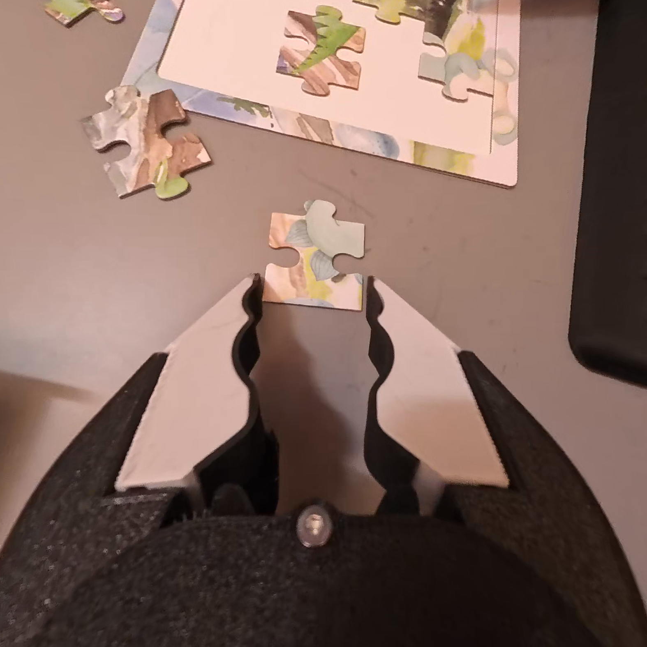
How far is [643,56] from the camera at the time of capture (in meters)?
0.19

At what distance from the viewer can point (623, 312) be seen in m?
0.16

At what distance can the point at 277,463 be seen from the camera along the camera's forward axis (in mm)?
139

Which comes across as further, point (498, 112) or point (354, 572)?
point (498, 112)

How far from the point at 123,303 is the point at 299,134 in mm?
122

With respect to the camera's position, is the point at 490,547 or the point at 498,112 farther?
the point at 498,112

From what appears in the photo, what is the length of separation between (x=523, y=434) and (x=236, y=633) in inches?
2.47

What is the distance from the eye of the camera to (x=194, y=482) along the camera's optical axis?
6.3 cm

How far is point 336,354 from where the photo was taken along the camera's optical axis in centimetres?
15.2

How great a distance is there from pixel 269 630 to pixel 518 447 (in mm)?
55

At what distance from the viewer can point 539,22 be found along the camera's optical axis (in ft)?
0.70

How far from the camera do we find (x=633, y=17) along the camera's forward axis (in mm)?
204

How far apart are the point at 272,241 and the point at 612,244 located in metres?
0.17

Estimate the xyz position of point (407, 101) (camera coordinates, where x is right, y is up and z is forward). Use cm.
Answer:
(4.8, 12.8, 18.7)

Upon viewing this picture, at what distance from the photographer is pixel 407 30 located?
19.8 centimetres

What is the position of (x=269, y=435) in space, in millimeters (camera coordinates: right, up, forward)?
(-23, -46, 139)

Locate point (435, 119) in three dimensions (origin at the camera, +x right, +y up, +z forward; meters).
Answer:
(0.063, 0.118, 0.187)

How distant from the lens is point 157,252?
0.493ft

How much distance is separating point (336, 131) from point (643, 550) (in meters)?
0.24

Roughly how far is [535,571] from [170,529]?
0.06 meters
